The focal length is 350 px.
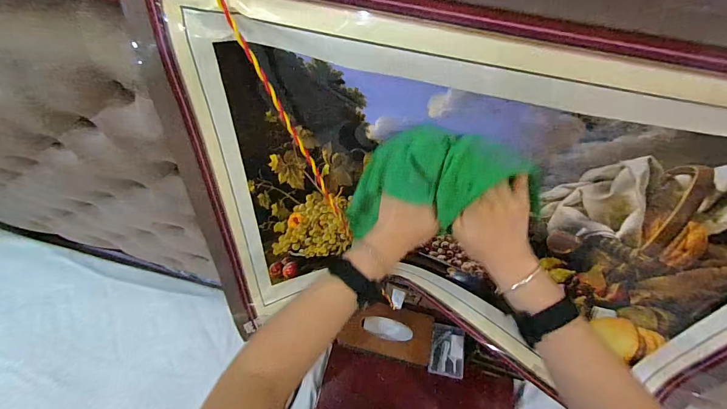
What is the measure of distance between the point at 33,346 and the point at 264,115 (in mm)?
1095

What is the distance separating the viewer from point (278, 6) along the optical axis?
1.065 feet

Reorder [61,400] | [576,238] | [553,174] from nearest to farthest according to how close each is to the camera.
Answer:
[553,174] < [576,238] < [61,400]

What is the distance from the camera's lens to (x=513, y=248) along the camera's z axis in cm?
41.8

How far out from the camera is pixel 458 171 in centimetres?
39.7

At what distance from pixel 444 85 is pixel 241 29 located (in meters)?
0.205

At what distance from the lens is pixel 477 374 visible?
3.019ft

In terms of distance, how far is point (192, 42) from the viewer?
1.154 feet

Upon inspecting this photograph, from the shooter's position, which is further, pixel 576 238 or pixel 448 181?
pixel 576 238

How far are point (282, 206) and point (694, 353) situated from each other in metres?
0.606

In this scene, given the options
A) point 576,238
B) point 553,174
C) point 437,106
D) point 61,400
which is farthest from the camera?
point 61,400

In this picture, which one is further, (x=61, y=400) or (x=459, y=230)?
(x=61, y=400)

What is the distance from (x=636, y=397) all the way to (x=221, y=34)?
0.548 m

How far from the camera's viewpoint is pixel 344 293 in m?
0.435

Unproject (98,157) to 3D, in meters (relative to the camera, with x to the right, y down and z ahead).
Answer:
(-0.432, -0.077, 0.571)

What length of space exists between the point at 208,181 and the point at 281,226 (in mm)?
137

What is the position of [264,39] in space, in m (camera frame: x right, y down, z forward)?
(-0.099, -0.165, 0.349)

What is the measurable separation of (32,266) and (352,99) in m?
1.291

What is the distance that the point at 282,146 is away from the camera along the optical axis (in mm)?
465

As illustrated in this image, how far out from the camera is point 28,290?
1.047 m

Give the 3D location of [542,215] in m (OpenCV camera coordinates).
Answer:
(0.237, 0.014, 0.464)

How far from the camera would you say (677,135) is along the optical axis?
32.0 cm

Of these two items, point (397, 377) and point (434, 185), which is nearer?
point (434, 185)
